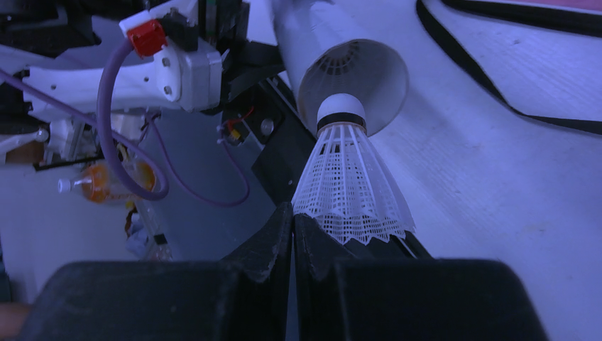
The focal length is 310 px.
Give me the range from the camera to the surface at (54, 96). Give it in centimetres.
39.9 cm
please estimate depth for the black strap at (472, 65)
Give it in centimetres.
33.2 cm
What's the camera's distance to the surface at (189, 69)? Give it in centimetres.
18.8 cm
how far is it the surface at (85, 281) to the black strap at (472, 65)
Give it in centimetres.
38.8 cm
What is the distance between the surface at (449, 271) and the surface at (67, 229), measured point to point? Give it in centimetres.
278.4 cm
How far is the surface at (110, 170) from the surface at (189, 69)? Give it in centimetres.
67.7 cm
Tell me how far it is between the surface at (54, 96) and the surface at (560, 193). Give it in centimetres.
59.1 cm
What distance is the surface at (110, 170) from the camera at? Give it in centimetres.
73.9 cm
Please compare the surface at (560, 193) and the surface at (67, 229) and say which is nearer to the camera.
the surface at (560, 193)
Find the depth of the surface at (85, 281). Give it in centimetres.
3.2 cm
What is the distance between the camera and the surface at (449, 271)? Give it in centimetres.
3.3 cm
